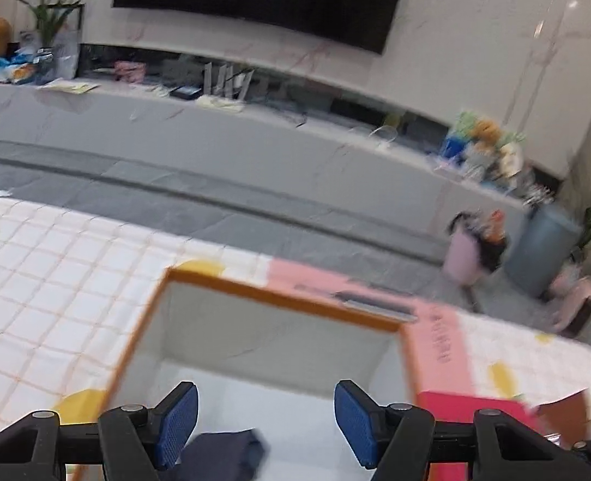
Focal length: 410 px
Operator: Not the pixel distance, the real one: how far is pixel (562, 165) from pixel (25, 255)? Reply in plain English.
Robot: As the crow flies, pixel (562, 165) to pixel (25, 255) is 224 cm.
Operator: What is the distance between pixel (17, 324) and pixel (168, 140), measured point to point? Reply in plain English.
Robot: The real-world distance between pixel (17, 324) and pixel (168, 140) is approximately 136 cm.
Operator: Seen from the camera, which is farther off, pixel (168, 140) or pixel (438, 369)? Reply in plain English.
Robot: Of pixel (168, 140) and pixel (438, 369), the one sitting further away is pixel (168, 140).
